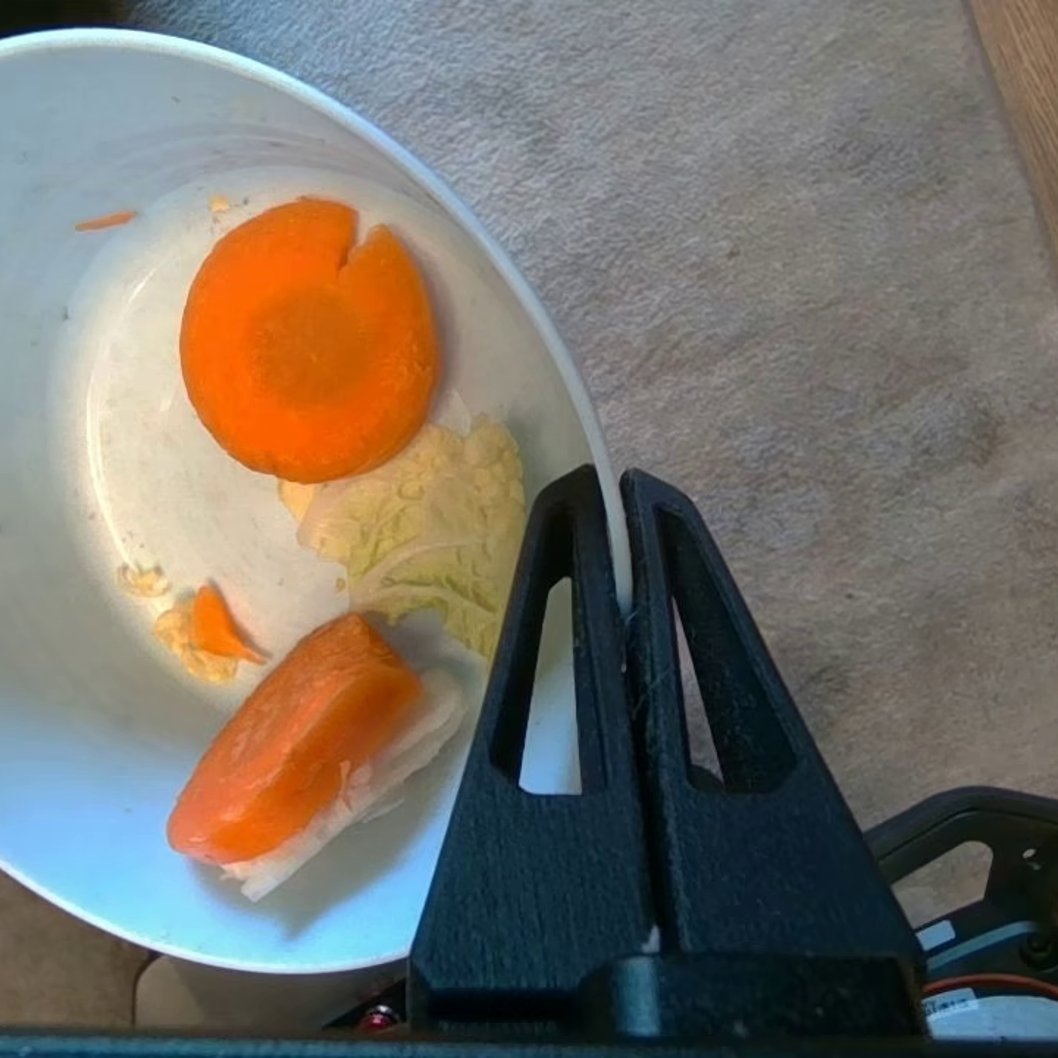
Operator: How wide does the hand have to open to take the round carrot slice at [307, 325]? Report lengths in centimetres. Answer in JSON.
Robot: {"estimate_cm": 4.0}
